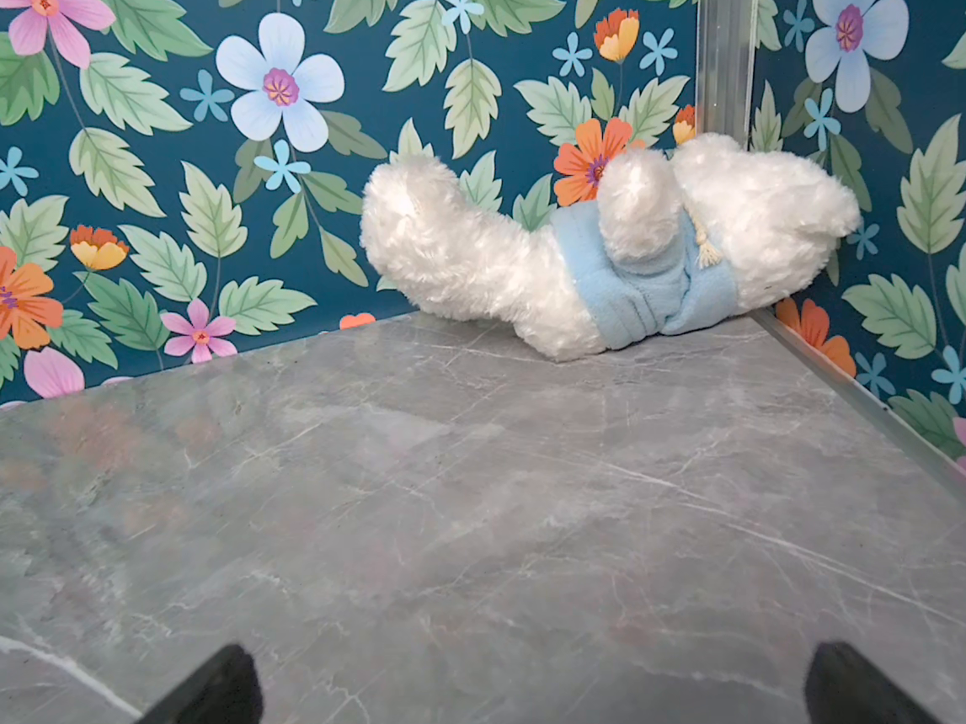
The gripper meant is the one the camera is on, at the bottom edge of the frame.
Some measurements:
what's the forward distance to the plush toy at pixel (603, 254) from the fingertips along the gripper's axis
254 mm along the approach axis.

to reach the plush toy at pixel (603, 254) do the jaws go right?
yep

